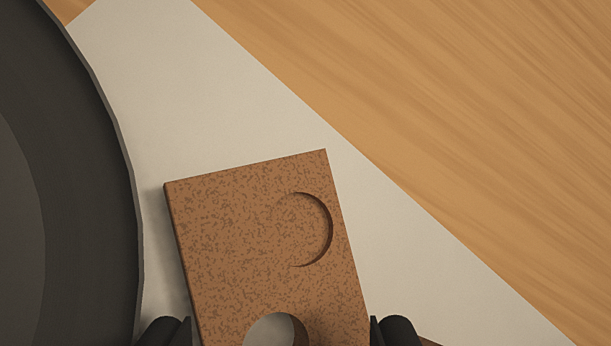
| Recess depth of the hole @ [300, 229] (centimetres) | 0.5 |
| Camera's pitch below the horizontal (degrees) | 66 |
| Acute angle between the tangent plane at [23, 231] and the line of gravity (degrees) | 90 |
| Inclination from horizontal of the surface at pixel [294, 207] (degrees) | 0 |
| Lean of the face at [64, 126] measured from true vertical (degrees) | 66 |
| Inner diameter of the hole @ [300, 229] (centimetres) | 3.1 |
